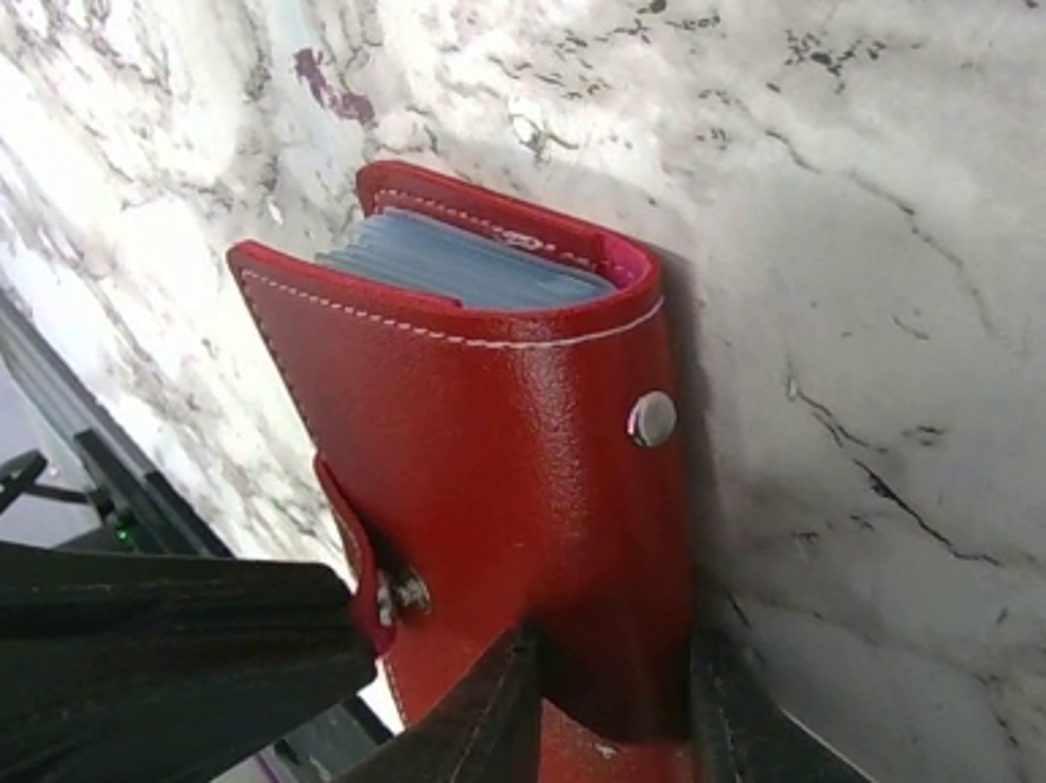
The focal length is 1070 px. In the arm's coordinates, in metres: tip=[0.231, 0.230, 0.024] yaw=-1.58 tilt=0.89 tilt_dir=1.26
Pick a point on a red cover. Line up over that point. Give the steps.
Red cover: pixel (484, 468)
Going straight down, the gripper lands at: (624, 650)
Gap right in the picture ≈ -0.010 m
Gap up in the picture ≈ 0.031 m
Picture right, in the arm's axes = (cos(yaw), sin(yaw)) = (cos(-1.58), sin(-1.58)) = (-0.009, -1.000)
Picture up, in the arm's axes = (-sin(yaw), cos(yaw)) = (1.000, -0.009)
Move = gap right × picture right + gap up × picture up = -0.010 × (-0.009, -1.000) + 0.031 × (1.000, -0.009) = (0.031, 0.010) m
New position = tip + move = (0.231, 0.230) + (0.031, 0.010) = (0.262, 0.240) m
Distance to move = √(0.031² + 0.010²) = 0.033 m
Lined up before moving (within 0.02 m)? 0.033 ≥ 0.02, so no
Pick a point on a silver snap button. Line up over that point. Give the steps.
Silver snap button: pixel (653, 414)
Going straight down, the gripper lands at: (624, 650)
Gap right in the picture ≈ 0.007 m
Gap up in the picture ≈ 0.041 m
Picture right, in the arm's axes = (cos(yaw), sin(yaw)) = (cos(-1.58), sin(-1.58)) = (-0.009, -1.000)
Picture up, in the arm's axes = (-sin(yaw), cos(yaw)) = (1.000, -0.009)
Move = gap right × picture right + gap up × picture up = 0.007 × (-0.009, -1.000) + 0.041 × (1.000, -0.009) = (0.041, -0.007) m
New position = tip + move = (0.231, 0.230) + (0.041, -0.007) = (0.272, 0.223) m
Distance to move = √(0.041² + (-0.007)²) = 0.042 m
Lined up before moving (within 0.02 m)? 0.042 ≥ 0.02, so no
